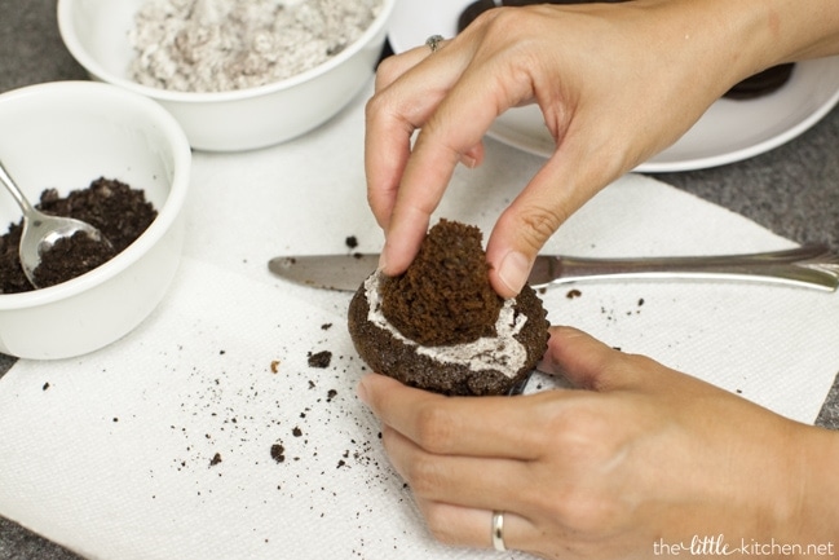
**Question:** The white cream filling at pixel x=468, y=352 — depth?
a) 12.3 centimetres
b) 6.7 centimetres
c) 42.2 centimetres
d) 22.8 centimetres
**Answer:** c

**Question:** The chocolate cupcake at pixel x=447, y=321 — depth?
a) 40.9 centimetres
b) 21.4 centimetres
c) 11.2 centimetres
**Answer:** a

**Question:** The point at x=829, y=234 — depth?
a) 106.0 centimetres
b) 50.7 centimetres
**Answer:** b

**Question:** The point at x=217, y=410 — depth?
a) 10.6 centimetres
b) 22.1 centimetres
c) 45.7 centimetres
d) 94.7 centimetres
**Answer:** c

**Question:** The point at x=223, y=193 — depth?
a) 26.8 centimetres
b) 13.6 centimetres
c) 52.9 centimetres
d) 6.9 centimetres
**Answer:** c

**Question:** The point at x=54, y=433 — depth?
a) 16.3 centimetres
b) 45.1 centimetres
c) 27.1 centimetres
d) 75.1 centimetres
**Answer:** b

